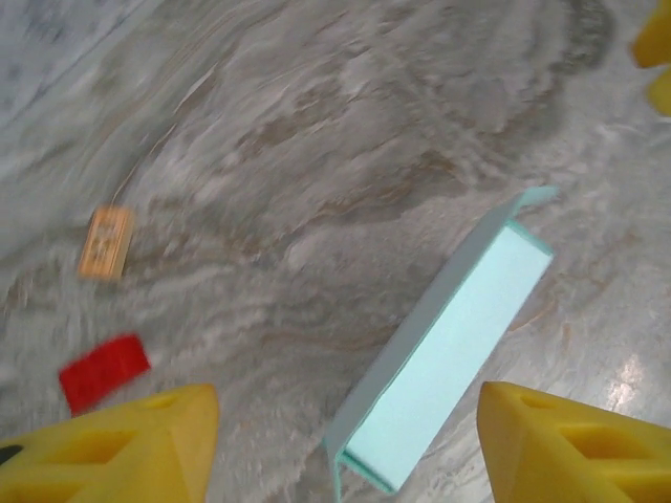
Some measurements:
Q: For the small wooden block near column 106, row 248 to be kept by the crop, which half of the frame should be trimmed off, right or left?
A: right
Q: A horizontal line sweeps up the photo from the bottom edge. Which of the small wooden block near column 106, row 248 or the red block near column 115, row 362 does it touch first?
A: the red block
